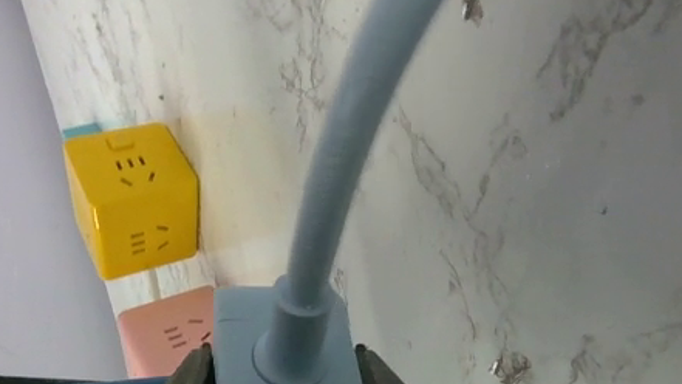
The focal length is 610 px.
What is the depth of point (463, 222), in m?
0.150
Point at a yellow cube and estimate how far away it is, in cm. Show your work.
Pixel: (133, 180)
Edge pixels: (122, 129), (150, 268)
Size in pixels = √((150 − 122)² + (268 − 129)²) = 142 px
Real size ≈ 8.0 cm
Depth = focal length × real size ÷ size in pixels = 610 × 8.0 ÷ 142 = 34.4 cm
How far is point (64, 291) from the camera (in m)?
0.852
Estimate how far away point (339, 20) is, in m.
0.172
